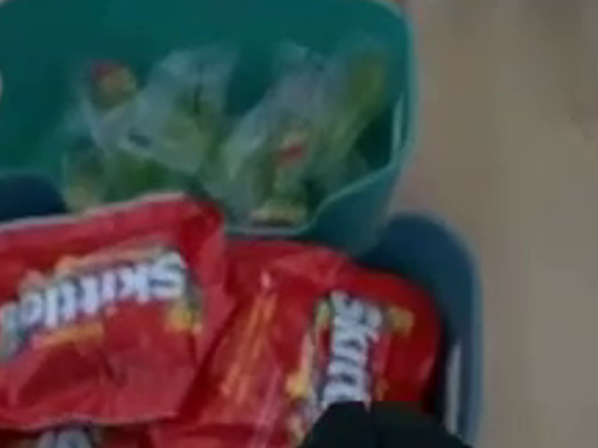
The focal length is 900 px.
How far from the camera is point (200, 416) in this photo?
0.216 m

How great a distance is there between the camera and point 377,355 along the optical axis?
0.776ft

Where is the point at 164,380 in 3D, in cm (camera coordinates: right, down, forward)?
(-3.3, 3.9, 21.9)

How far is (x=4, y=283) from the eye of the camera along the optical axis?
0.249m

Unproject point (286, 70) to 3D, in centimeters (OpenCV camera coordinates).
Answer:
(-0.5, -5.6, 33.7)

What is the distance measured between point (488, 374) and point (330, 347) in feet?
0.263

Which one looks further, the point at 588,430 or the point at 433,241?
the point at 588,430

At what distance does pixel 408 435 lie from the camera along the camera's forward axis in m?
0.092

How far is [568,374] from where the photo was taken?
0.954 ft

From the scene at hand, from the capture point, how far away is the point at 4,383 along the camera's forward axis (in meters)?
0.225

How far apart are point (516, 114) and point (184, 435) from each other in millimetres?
225

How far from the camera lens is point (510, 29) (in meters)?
0.420

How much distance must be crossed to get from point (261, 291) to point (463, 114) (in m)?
0.171

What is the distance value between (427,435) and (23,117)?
0.279 m

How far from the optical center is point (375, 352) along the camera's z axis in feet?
0.778

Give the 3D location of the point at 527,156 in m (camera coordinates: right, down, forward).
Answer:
(0.090, -0.026, 0.362)

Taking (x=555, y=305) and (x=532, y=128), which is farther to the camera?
(x=532, y=128)

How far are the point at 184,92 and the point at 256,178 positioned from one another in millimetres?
43

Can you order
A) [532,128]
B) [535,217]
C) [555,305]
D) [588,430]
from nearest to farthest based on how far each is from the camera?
1. [588,430]
2. [555,305]
3. [535,217]
4. [532,128]

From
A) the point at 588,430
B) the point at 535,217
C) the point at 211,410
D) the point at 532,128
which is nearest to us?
the point at 211,410

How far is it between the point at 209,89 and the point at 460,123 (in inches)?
4.34

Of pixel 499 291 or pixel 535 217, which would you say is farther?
pixel 535 217

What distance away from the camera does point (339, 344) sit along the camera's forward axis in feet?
0.768
